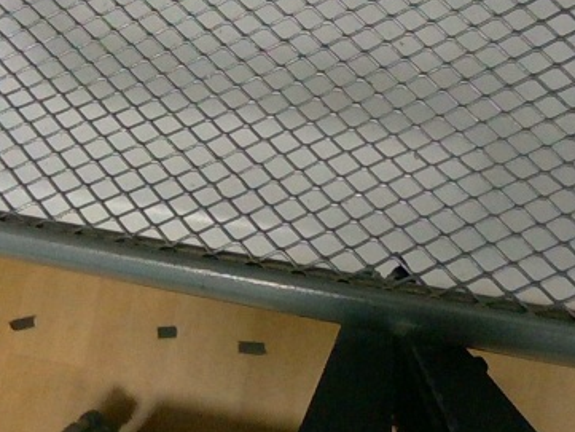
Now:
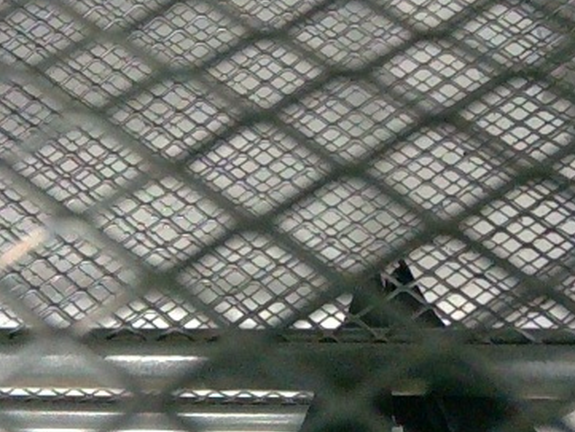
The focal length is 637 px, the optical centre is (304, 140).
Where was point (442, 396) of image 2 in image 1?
on the gripper
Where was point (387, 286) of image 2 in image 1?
on the gripper
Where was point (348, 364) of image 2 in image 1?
on the gripper
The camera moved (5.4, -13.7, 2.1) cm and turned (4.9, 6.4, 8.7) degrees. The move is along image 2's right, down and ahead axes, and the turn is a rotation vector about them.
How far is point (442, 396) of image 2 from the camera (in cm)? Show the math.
Match in image 1: it moves with the camera, so can't triangulate
Depth: about 7.2 cm
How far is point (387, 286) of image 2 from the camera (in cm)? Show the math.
Match in image 1: it moves with the camera, so can't triangulate
Depth: about 9.0 cm
